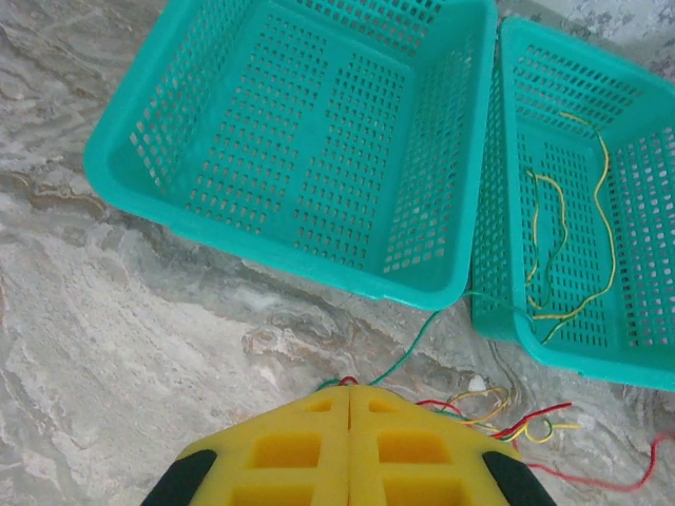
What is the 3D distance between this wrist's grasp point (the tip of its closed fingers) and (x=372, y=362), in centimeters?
28.4

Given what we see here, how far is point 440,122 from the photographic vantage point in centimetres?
40.1

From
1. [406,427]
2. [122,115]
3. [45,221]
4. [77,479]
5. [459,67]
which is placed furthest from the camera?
[459,67]

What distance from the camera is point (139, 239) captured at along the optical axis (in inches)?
13.25

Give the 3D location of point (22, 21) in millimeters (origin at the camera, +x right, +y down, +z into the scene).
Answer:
(-282, -204, 361)

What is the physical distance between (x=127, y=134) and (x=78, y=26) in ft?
0.677

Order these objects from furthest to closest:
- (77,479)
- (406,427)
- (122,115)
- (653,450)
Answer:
1. (653,450)
2. (77,479)
3. (122,115)
4. (406,427)

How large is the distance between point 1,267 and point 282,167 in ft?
0.764

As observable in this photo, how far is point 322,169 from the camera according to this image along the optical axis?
408mm

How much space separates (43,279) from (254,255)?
0.176 metres

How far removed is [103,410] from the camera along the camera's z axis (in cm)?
29.3

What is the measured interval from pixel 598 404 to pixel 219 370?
0.390 m

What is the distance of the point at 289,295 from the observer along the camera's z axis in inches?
14.29

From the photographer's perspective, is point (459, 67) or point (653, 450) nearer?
point (459, 67)

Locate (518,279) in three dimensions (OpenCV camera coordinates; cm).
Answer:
(13.5, 2.0, 31.6)

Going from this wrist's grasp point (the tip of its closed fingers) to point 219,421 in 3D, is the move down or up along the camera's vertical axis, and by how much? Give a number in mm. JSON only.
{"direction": "down", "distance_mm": 93}

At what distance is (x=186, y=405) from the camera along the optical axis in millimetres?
311

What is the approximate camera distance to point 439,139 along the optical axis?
390 mm

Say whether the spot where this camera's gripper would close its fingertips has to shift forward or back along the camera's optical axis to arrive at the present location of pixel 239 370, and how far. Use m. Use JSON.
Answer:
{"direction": "forward", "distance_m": 0.238}

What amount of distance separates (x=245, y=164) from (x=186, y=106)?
7.0 cm

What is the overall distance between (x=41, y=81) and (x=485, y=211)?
40.9 cm

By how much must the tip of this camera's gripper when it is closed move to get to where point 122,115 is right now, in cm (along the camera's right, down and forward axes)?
(-13.7, -12.0, 16.1)

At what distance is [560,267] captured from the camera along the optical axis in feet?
1.540

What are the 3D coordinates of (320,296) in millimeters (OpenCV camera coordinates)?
(-20, 39, 371)

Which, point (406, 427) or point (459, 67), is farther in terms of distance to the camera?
point (459, 67)

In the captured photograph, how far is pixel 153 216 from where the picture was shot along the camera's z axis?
0.243 m

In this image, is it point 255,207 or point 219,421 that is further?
point 255,207
